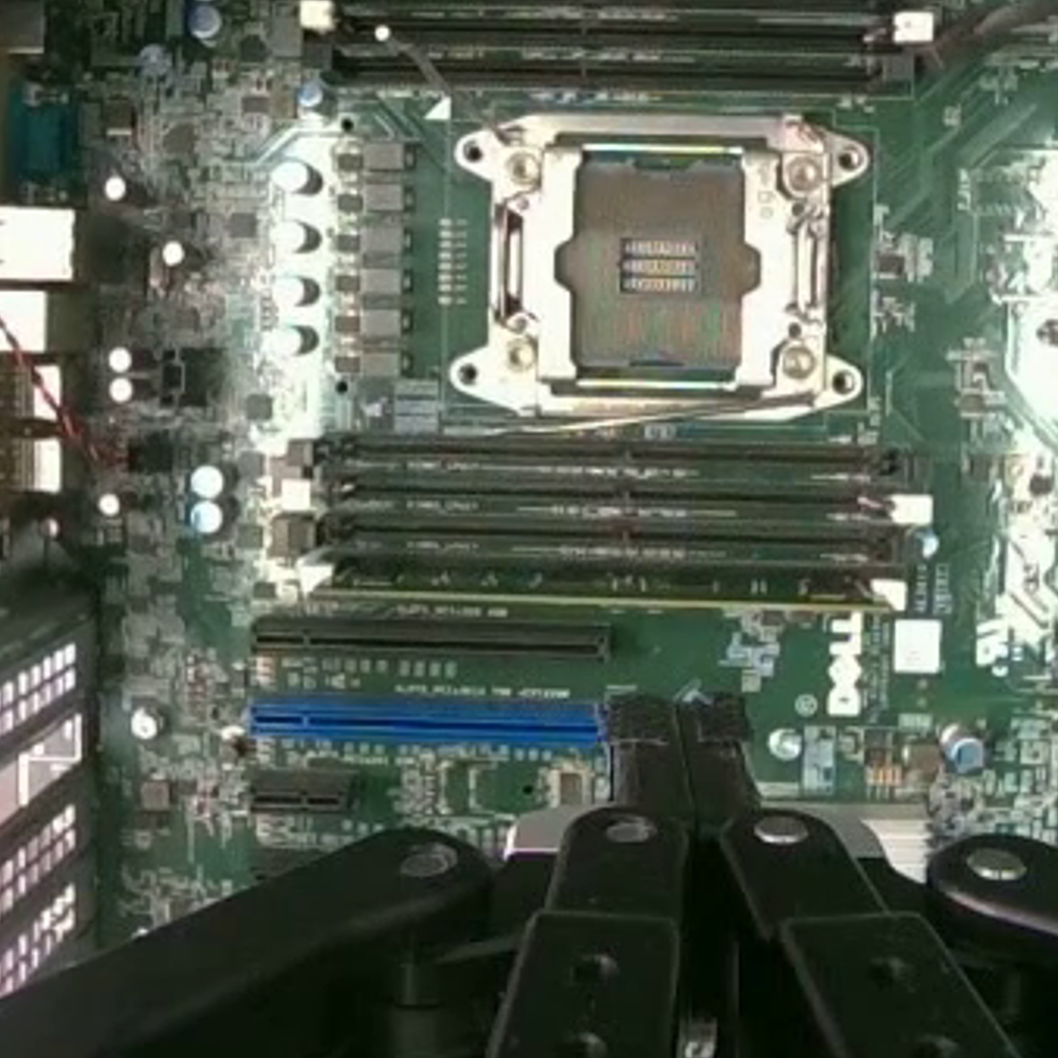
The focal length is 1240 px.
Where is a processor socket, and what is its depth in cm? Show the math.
Pixel: (662, 245)
Edge pixels: (491, 264), (826, 269)
Size in pixels = √((826 - 491)² + (269 - 264)²) = 335 px
Physical size ≈ 8.4 cm
Depth = focal length · physical size / size in pixels = 1240 · 8.4 / 335 = 31.1 cm
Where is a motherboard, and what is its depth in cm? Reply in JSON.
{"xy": [599, 327], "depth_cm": 31.1}
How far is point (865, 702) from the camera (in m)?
0.32
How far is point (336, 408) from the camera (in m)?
0.32
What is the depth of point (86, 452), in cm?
31.5
